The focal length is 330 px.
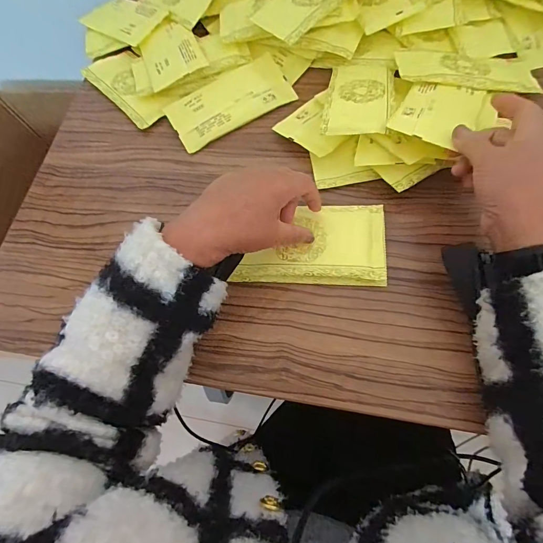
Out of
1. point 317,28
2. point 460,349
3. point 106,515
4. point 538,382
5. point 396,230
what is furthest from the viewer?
point 317,28

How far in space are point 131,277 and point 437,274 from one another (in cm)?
29.8

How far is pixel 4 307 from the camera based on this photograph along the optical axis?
1.284 ft

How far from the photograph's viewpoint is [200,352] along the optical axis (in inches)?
13.22

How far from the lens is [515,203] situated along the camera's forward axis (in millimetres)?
269

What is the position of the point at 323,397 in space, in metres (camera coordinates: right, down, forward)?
(0.050, 0.122, 0.319)

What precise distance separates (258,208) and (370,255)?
0.14 meters

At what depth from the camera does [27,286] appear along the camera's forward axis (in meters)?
0.40

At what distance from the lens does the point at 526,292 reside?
24.2 cm

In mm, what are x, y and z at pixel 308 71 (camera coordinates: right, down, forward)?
(54, -291, 480)

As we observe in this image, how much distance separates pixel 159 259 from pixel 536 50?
0.56m

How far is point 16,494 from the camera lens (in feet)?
0.71

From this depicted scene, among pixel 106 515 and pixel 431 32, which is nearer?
pixel 106 515

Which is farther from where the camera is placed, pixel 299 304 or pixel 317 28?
pixel 317 28

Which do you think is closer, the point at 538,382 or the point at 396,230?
the point at 538,382

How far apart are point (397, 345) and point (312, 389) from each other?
0.10m

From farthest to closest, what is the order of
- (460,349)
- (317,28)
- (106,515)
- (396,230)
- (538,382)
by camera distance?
(317,28)
(396,230)
(460,349)
(538,382)
(106,515)

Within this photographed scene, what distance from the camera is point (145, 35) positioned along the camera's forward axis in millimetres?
515

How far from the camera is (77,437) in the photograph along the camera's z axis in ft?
0.85

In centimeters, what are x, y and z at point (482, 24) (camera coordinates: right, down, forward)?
(28.6, -33.5, 44.8)

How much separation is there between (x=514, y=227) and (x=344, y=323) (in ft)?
0.55

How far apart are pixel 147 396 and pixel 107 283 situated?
10.2 cm

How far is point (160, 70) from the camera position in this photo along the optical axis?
477mm
